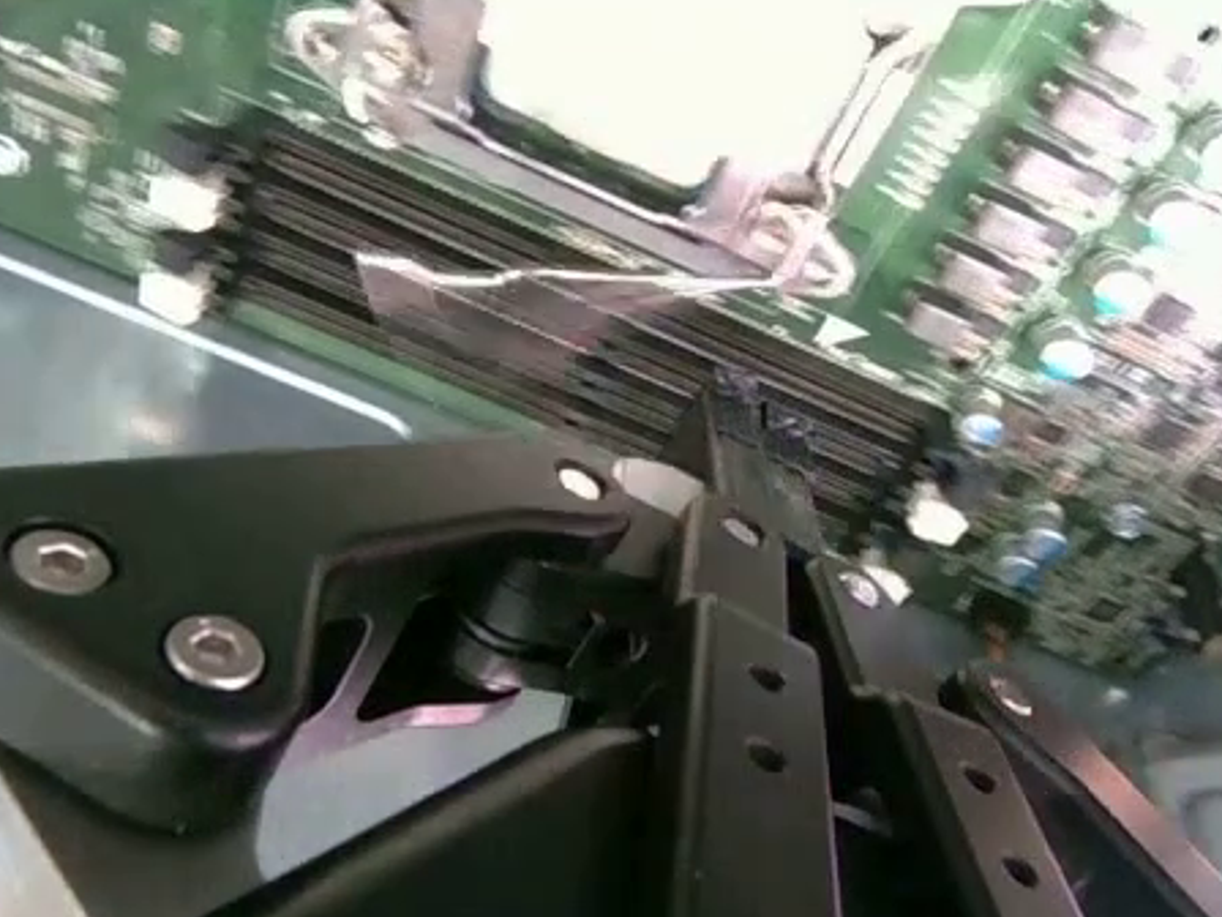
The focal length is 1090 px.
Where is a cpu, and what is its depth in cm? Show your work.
Pixel: (612, 1)
Endpoints: (484, 32), (860, 32)
Size in the image = 860 - 484 = 376 px
Real size ≈ 5.7 cm
Distance from the camera = focal length · real size / size in the image = 1090 · 5.7 / 376 = 16.5 cm
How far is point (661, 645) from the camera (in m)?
0.099
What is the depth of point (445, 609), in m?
0.106
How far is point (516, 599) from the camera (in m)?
0.105
